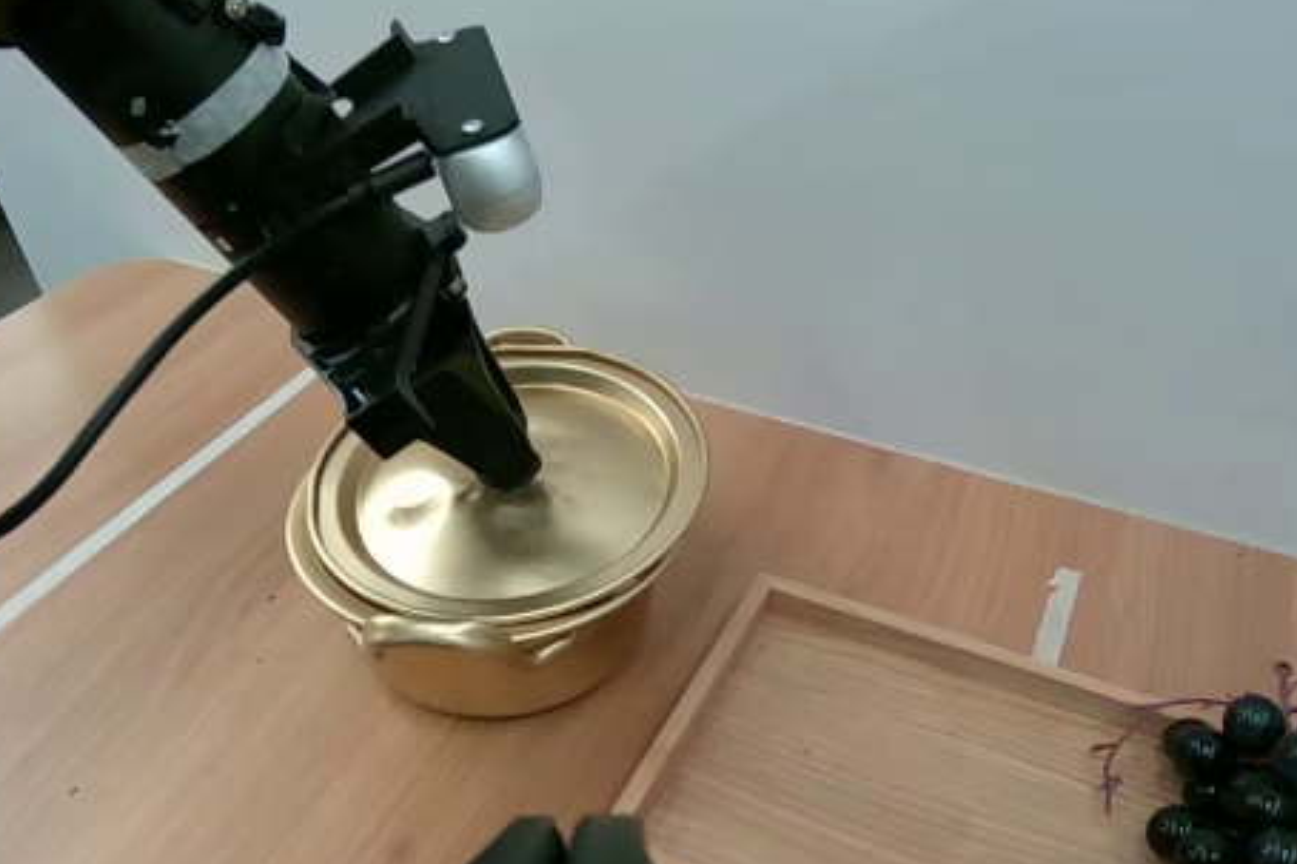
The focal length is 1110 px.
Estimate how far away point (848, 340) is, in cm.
58.1
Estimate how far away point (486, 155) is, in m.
0.334
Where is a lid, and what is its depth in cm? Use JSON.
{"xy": [409, 526], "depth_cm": 44.9}
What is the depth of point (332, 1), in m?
0.577
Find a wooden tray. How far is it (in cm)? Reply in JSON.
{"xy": [865, 794], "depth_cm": 43.1}
